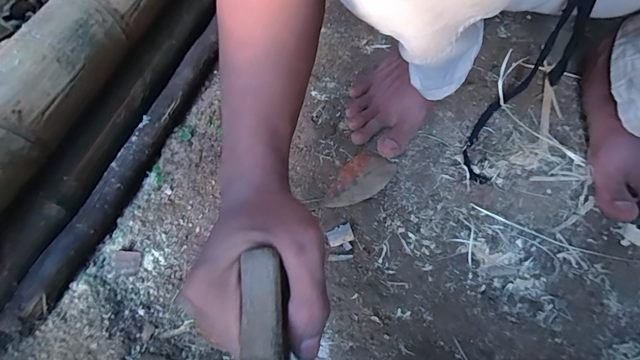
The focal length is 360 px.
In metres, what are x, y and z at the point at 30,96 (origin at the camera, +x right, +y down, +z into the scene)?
(-0.269, -0.077, 0.334)

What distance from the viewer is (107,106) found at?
41.7 centimetres

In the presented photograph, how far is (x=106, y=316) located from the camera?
36.8 cm

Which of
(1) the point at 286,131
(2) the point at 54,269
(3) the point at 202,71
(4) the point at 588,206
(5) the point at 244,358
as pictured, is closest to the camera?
(5) the point at 244,358

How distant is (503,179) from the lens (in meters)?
0.417

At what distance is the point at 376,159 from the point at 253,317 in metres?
0.290

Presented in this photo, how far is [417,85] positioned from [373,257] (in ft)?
0.643

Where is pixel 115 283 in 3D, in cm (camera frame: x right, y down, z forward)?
(-22.1, 11.2, 39.0)

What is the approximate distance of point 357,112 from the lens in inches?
17.95

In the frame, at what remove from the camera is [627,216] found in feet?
1.231

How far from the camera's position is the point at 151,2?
0.432 meters

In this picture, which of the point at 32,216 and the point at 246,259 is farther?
the point at 32,216

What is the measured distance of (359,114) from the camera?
0.453 m

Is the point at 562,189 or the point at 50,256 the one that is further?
the point at 562,189

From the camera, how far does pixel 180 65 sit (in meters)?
0.485

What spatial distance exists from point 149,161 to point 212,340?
9.09 inches

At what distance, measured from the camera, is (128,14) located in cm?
40.5

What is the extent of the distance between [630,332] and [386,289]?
22.8 centimetres

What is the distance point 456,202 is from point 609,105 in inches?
8.03

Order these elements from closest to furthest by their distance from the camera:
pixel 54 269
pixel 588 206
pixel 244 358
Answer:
pixel 244 358, pixel 54 269, pixel 588 206

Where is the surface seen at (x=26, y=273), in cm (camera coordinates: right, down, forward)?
(-29.4, 9.3, 36.1)

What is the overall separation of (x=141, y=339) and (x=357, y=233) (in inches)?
9.65
